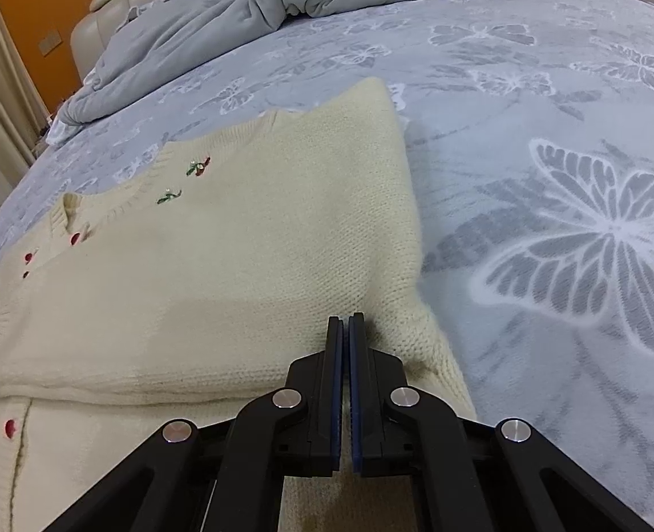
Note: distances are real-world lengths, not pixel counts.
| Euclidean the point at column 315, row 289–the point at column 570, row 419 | 10.1 cm |
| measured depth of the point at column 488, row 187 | 15.9 cm |
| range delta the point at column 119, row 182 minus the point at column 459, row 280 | 19.4 cm |
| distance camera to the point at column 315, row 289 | 13.2 cm |
